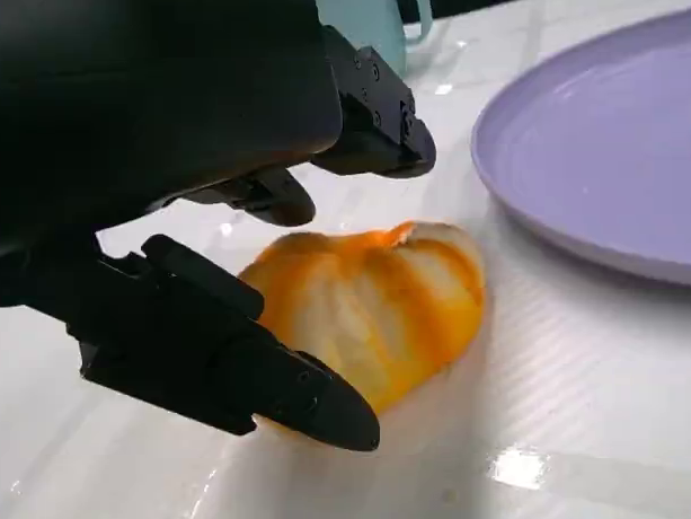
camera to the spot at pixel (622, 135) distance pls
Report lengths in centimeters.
About 21.6 centimeters from the camera.
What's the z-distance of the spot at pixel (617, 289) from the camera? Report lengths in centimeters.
That's 15.8 centimeters.
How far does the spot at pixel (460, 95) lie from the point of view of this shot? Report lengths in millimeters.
About 332 millimeters.
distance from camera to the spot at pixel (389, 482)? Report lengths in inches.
The depth is 5.5 inches.
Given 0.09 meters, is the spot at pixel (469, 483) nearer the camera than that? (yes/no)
no
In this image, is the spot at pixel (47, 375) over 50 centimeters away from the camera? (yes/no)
no
